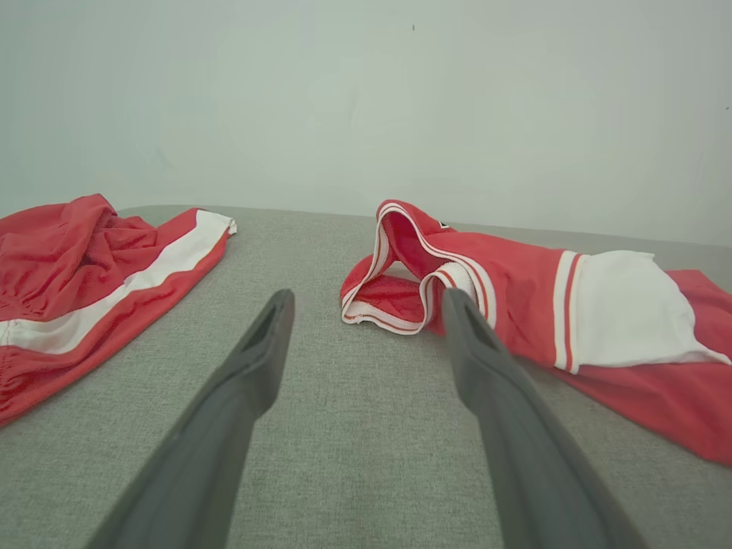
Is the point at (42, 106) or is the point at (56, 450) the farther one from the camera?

From the camera's viewpoint, the farther of the point at (42, 106) and the point at (56, 450) is the point at (42, 106).

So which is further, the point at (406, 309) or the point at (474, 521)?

When the point at (406, 309) and the point at (474, 521) are compared by camera distance, the farther is the point at (406, 309).

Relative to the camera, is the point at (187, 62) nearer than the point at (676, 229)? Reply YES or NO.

YES.

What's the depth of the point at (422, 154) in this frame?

The point at (422, 154) appears at a camera distance of 66.1 cm.

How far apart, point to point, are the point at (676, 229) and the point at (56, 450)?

A straight line from the point at (676, 229) to the point at (56, 450) would be 97.6 cm long.

